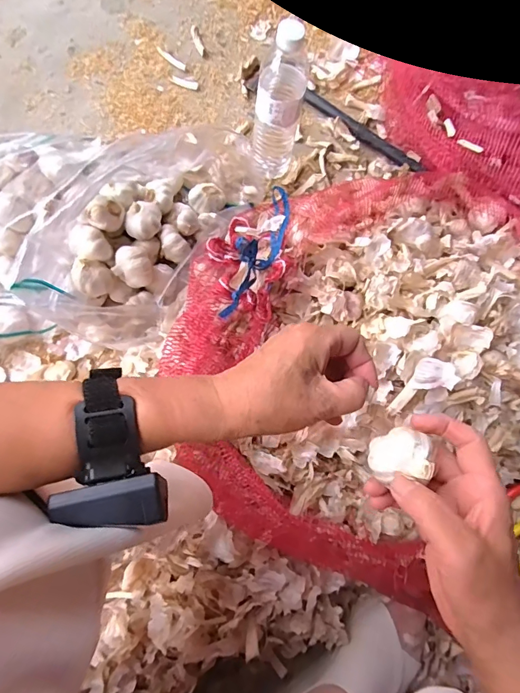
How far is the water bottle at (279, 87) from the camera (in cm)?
56.4
